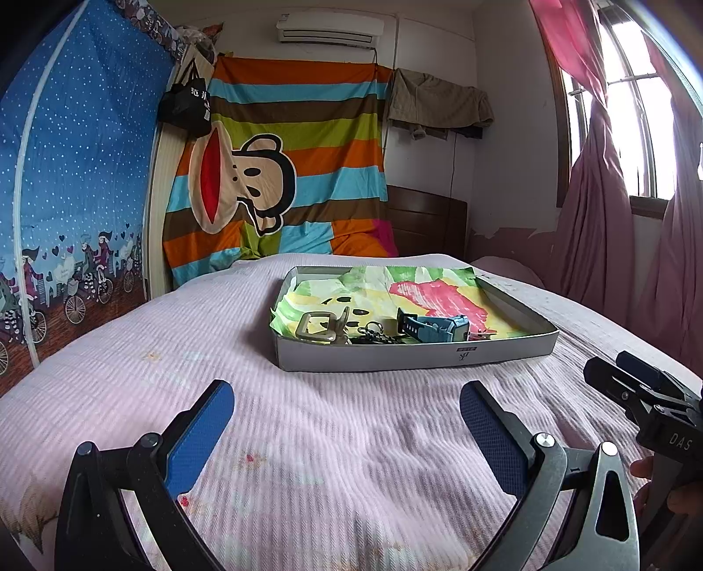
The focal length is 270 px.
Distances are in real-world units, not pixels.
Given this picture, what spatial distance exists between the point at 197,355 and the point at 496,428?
8.18 inches

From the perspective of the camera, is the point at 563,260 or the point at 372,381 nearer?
the point at 372,381

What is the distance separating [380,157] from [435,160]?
0.43m

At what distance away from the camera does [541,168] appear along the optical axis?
3.348ft

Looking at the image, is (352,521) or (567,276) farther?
(567,276)

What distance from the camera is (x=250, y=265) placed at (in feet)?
1.68

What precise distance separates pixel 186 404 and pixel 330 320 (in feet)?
0.70

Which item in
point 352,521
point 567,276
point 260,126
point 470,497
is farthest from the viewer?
point 260,126

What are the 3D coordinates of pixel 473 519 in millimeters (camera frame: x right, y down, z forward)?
(78, 132, 114)

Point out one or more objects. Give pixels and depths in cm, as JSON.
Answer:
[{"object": "blue watch", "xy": [433, 330], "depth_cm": 26.2}, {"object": "grey tray", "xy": [413, 358], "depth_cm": 24.3}, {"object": "bed", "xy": [132, 352], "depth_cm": 16.2}, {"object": "colourful cloth", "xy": [431, 294], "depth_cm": 43.7}]

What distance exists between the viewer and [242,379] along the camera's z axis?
7.46 inches

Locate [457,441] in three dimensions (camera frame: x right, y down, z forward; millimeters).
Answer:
(87, 107, 181)

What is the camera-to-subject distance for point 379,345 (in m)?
0.23

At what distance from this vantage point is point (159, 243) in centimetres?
114.6

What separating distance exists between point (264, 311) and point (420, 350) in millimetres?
183

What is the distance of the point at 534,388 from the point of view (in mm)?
227

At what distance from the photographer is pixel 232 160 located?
4.175 feet

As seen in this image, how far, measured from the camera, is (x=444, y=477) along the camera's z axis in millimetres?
149
